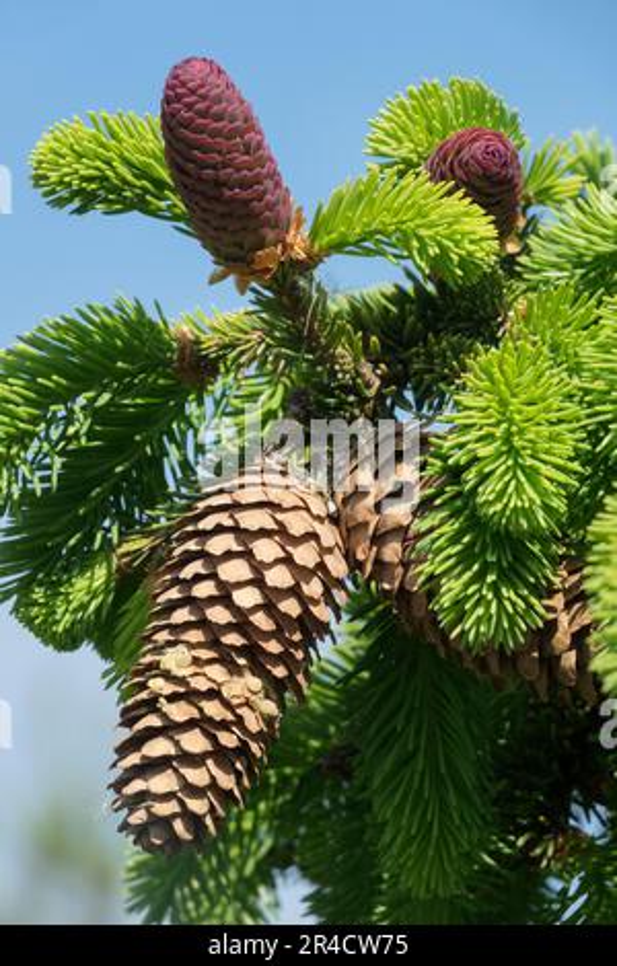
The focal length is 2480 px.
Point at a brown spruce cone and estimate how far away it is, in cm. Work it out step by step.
Position in the image: (225, 652)
Edges: (151, 849), (286, 475)
Size in pixels = √((286 − 151)² + (849 − 475)²) = 398 px
Actual size ≈ 9.9 cm
Distance = focal length × actual size ÷ size in pixels = 2480 × 9.9 ÷ 398 = 61.7 cm
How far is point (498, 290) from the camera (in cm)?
67.6
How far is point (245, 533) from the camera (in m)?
0.633
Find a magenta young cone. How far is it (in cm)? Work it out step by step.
Position in the image: (223, 165)
Edges: (184, 60), (251, 264)
Size in pixels = √((251 − 184)² + (264 − 60)²) = 215 px
Actual size ≈ 5.4 cm
Distance = focal length × actual size ÷ size in pixels = 2480 × 5.4 ÷ 215 = 62.3 cm
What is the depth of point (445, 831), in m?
0.671
